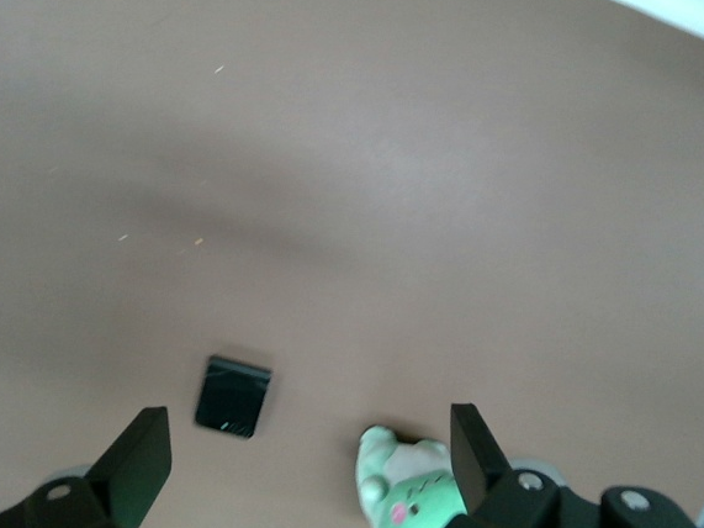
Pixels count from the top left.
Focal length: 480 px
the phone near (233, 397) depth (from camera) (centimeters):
54.4
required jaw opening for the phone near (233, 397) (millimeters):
70
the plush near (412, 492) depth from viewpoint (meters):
0.429
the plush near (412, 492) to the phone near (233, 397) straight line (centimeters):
22.5
